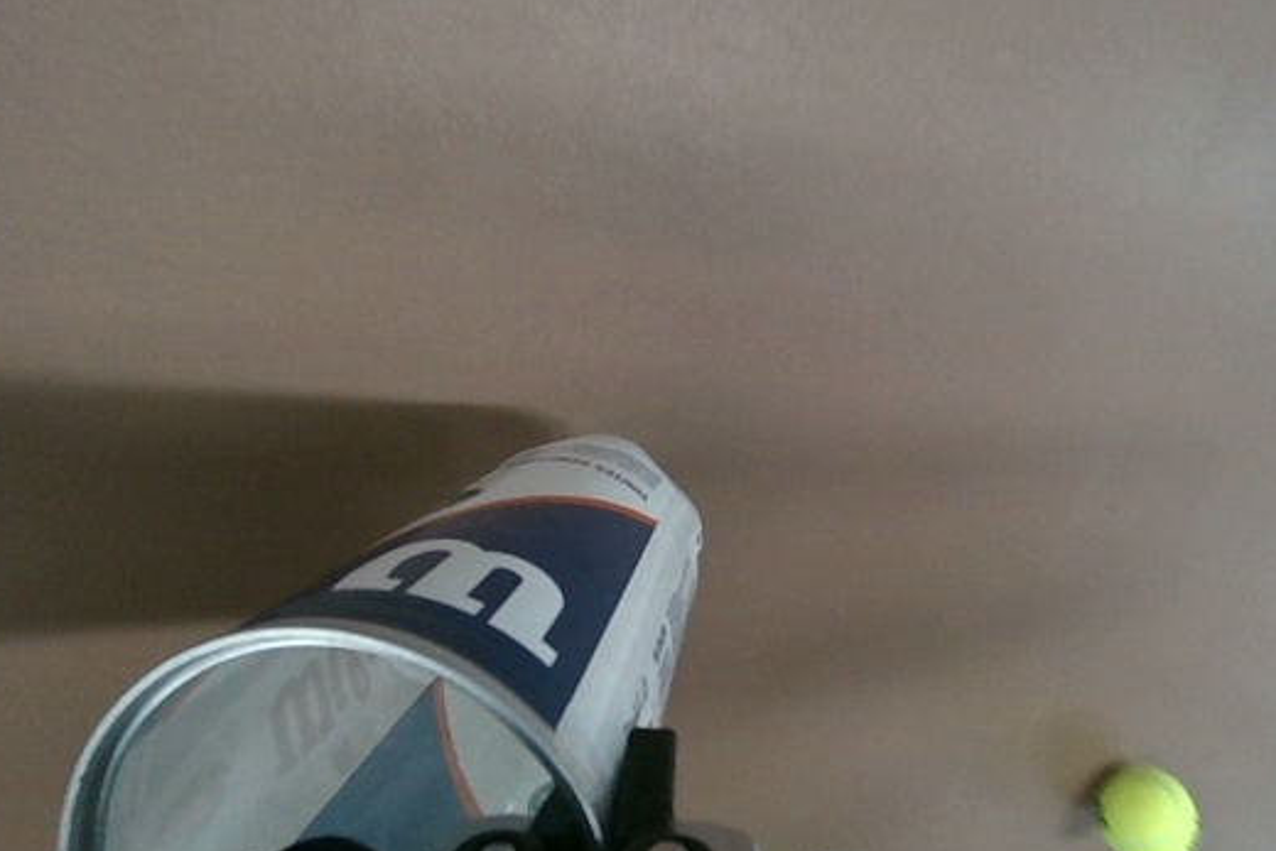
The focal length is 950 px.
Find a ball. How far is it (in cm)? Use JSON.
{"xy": [1149, 817], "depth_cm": 66.0}
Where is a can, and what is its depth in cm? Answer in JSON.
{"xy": [467, 673], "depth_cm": 12.8}
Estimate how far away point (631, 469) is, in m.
0.26
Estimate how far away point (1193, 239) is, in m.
0.50
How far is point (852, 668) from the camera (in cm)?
48.8
